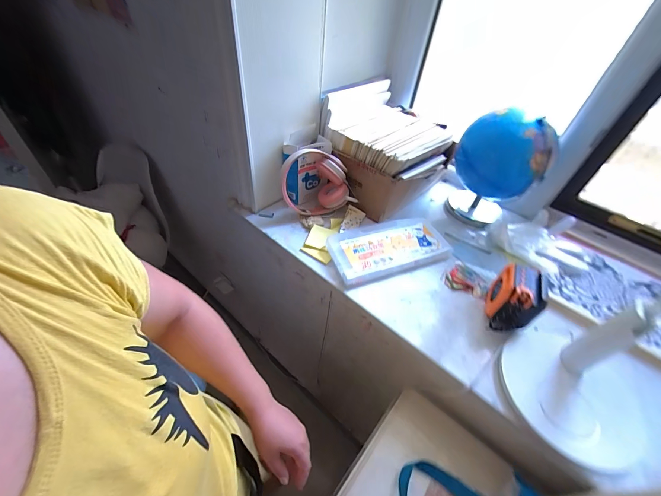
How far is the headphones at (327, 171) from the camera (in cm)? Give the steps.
Edges: (284, 200), (357, 200)
True size: about 18.4 cm
Apparent size = 357 - 284 = 73 px
Focal length: about 290 px
Distance from the camera = focal length * true size / apparent size = 290 * 18.4 / 73 = 73.1 cm
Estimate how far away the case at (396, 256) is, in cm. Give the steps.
Edges: (334, 264), (438, 231)
True size: about 25.8 cm
Apparent size = sqrt((438 - 334)^2 + (264 - 231)^2) = 109 px
Distance from the camera = focal length * true size / apparent size = 290 * 25.8 / 109 = 68.6 cm
